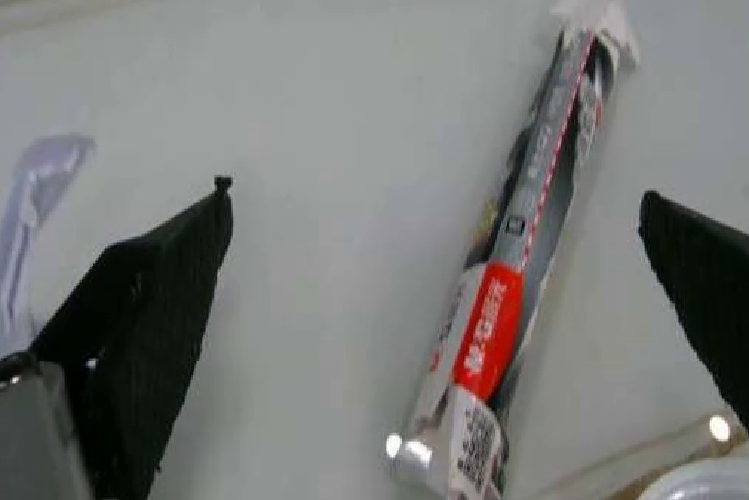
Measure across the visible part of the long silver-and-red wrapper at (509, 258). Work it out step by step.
Real size ≈ 21.7 cm
Endpoints: (437, 491), (591, 0)
Size in the image = √((591 − 437)² + (491 − 0)²) = 515 px
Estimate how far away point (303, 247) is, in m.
0.224
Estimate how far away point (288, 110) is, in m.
0.268
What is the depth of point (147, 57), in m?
0.303
